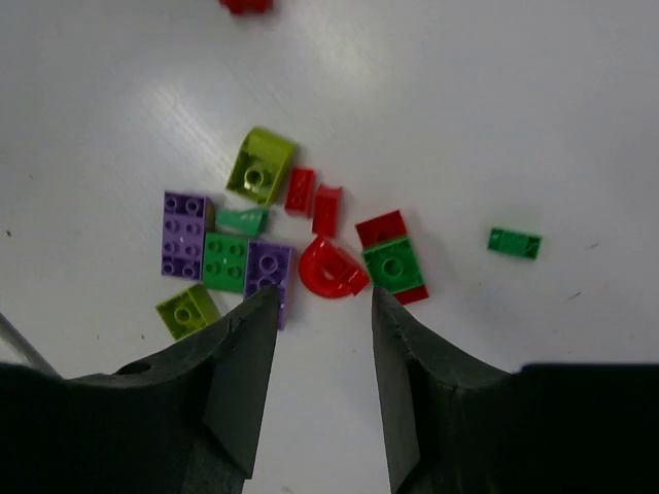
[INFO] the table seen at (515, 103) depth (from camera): 26 cm
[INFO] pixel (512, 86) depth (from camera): 26 cm
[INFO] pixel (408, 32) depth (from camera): 26 cm
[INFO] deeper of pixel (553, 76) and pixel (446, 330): Pixel (446, 330)
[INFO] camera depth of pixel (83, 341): 34 cm
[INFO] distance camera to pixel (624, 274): 28 cm
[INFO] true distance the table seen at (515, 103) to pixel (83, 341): 38 cm
